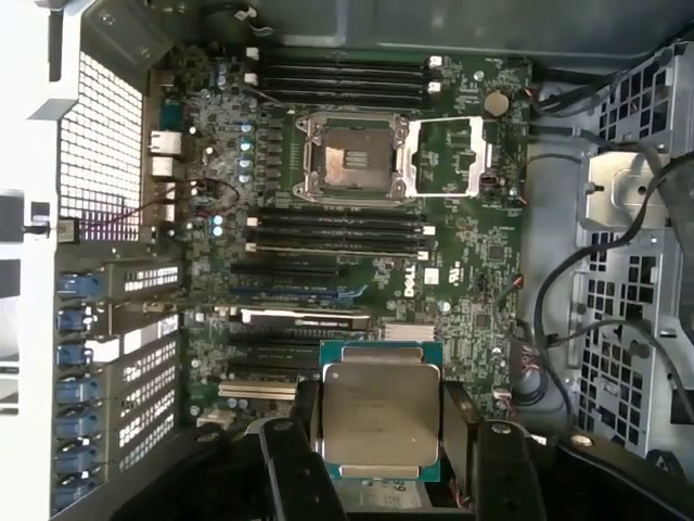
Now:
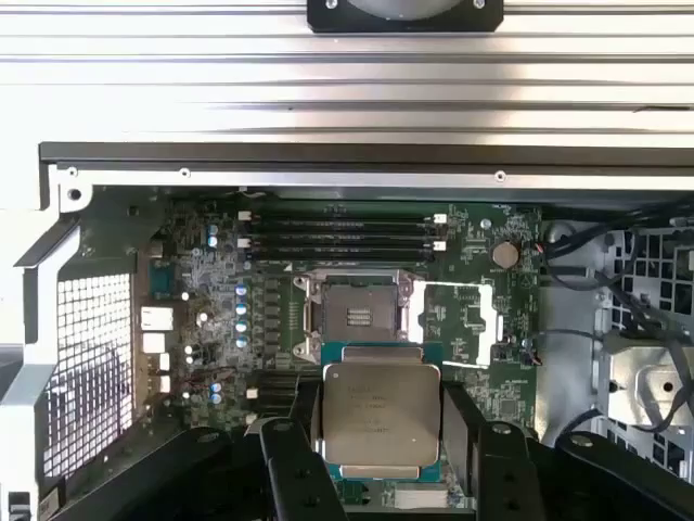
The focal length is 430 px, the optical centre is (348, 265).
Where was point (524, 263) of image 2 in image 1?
[513, 114]
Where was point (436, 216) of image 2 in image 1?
[432, 59]
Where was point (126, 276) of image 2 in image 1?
[139, 94]
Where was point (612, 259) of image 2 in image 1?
[597, 118]
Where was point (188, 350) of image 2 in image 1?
[193, 183]
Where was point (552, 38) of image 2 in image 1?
out of view
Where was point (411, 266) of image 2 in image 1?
[407, 113]
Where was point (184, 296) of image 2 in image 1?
[192, 131]
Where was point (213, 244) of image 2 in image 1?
[221, 84]
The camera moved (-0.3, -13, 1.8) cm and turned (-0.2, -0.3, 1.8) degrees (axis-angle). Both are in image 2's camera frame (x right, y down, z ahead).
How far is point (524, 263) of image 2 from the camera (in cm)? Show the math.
In image 1: (513, 114)
Lens distortion: small
With the camera's turn undone = (513, 114) rotated by (0.2, 0.3, -1.8) degrees = (511, 107)
Disparity in y = 107 - 263 = -156 px
Pixels from centre = 107 - 265 = -158 px
Depth = (focal length · move down - pixels from centre · move ahead) / disparity = (430 · (-13) - (-158) · 1.8) / (-156) = (-5590 - (-284.4)) / (-156) = -5305.6 / (-156) = 34.0 cm
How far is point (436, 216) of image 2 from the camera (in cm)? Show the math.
In image 1: (432, 59)
Lens distortion: small
With the camera's turn undone = (432, 59) rotated by (0.2, 0.3, -1.8) degrees = (428, 54)
Disparity in y = 54 - 216 = -162 px
Pixels from centre = 54 - 265 = -211 px
Depth = (focal length · move down - pixels from centre · move ahead) / disparity = (430 · (-13) - (-211) · 1.8) / (-162) = (-5590 - (-379.8)) / (-162) = -5210.2 / (-162) = 32.2 cm
